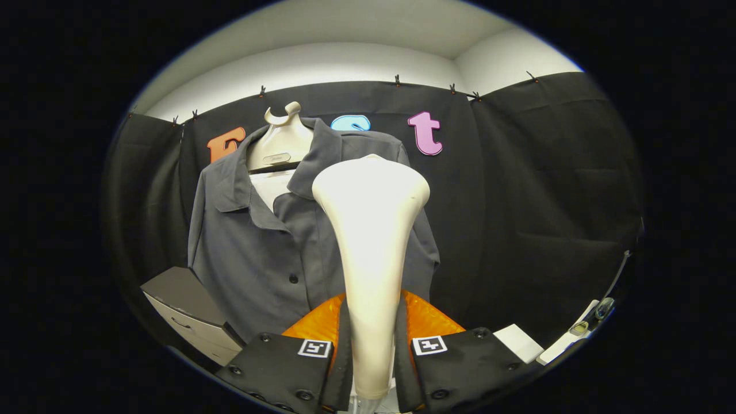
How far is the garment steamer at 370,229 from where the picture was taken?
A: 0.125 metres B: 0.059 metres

A: 0.125 metres

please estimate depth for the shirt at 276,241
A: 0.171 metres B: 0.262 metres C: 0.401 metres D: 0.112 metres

B: 0.262 metres

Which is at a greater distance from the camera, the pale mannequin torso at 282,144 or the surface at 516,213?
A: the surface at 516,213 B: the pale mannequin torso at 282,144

A: the surface at 516,213

